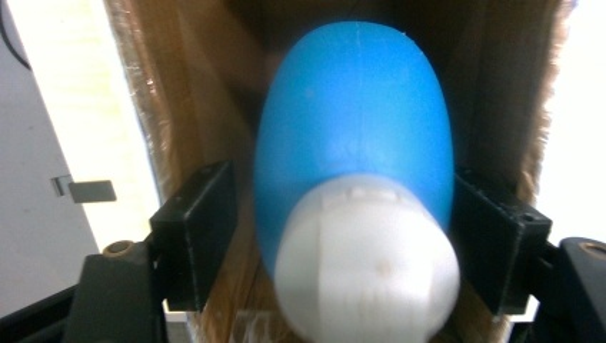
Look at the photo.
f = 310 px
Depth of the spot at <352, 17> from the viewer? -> 218 mm.
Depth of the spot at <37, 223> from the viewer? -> 1136 mm.
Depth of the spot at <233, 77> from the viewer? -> 147 mm.
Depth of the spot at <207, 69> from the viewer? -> 116 mm.
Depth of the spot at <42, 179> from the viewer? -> 1073 mm.
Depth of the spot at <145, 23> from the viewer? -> 76 mm.
